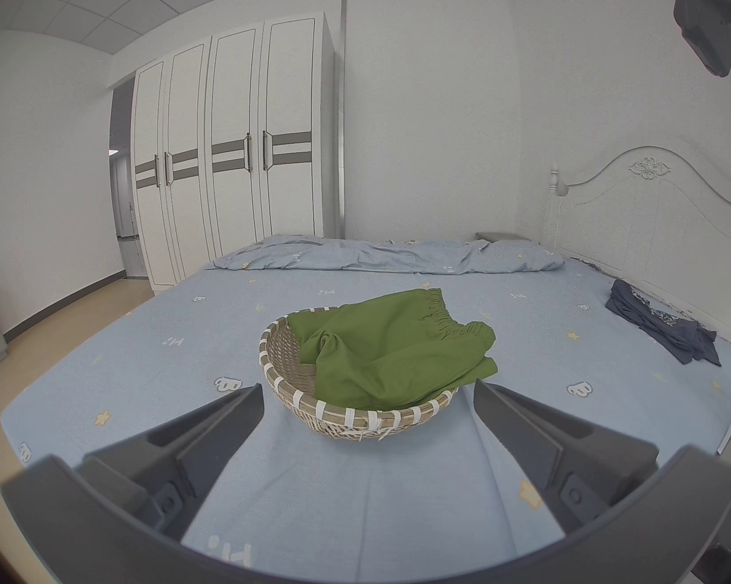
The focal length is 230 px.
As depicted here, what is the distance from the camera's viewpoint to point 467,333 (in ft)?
0.975

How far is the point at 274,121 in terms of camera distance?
1.115m

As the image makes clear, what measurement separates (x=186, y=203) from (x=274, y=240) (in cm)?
84.8

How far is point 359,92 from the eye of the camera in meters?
1.435

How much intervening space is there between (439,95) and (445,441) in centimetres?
217.1

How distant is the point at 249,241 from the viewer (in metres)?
1.421

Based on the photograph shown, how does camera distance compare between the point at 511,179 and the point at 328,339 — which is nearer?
the point at 328,339

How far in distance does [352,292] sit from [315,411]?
52.3 centimetres

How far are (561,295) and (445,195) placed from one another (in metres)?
1.369

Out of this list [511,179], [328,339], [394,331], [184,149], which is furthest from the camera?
[511,179]

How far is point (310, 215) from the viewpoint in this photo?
1.353m

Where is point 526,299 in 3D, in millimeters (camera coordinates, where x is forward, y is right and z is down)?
(637, 507, 32)

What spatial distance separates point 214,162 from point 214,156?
46 millimetres

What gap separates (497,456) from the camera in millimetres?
229

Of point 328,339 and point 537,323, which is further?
point 537,323

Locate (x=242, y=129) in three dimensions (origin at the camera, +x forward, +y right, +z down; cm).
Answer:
(112.5, -77.8, -99.6)

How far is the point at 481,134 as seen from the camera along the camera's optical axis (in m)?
1.530

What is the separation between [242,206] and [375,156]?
1.076 meters

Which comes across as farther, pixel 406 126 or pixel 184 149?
pixel 406 126

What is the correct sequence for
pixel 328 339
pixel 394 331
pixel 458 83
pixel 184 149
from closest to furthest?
1. pixel 328 339
2. pixel 394 331
3. pixel 184 149
4. pixel 458 83

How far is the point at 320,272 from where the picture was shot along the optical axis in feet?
2.900

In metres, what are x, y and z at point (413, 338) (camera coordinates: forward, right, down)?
(0.348, 0.073, 0.072)

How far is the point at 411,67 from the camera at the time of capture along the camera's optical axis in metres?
1.329
